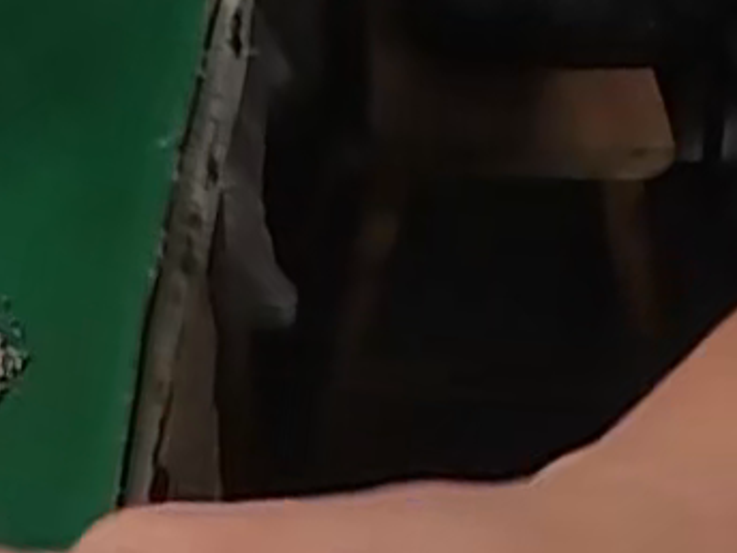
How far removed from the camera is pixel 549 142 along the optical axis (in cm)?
100.0

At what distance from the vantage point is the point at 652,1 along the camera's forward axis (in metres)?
1.079

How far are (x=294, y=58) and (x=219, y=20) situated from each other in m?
0.527

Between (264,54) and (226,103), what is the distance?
54.1cm

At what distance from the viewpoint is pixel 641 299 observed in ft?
4.154

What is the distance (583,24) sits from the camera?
1088 millimetres

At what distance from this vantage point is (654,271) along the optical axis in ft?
4.058

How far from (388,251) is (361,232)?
0.033 meters

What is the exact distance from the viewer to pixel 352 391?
1.236 meters

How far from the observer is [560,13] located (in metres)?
1.071

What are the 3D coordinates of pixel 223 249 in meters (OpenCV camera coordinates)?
(-0.094, -0.018, 0.913)

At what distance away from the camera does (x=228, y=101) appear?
0.424 metres

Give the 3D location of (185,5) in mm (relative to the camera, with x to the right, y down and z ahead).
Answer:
(-59, -87, 444)

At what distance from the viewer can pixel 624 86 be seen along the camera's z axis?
3.274 feet

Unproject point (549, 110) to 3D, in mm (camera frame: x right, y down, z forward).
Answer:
(132, -121, 1015)
